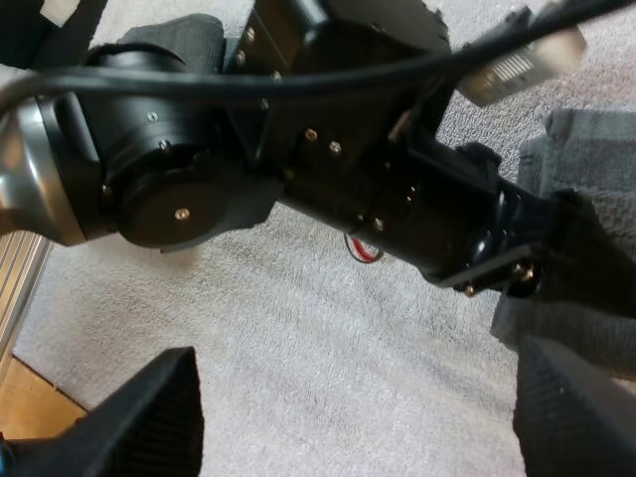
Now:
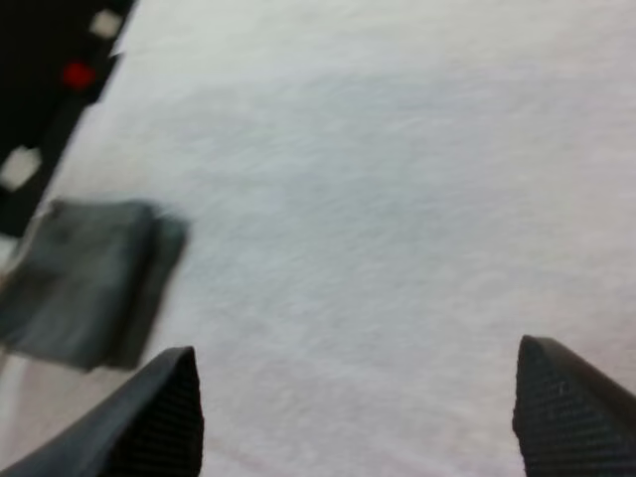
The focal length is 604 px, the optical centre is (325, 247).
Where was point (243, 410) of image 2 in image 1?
[326, 253]
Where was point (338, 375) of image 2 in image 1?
hidden
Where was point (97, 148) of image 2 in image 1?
out of view
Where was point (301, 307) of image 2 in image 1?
hidden
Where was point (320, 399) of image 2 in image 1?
hidden
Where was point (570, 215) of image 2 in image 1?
out of view
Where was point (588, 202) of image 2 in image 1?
out of view
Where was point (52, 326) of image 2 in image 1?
hidden
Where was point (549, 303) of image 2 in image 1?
out of view
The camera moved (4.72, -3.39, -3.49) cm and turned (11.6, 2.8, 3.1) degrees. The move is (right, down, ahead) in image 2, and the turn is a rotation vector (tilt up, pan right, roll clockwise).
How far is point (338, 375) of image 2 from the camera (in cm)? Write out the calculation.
In image 1: hidden, so can't triangulate
Estimated depth ≈ 46.6 cm
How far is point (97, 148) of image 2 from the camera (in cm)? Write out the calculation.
In image 1: out of view, so can't triangulate
Estimated depth ≈ 72.3 cm
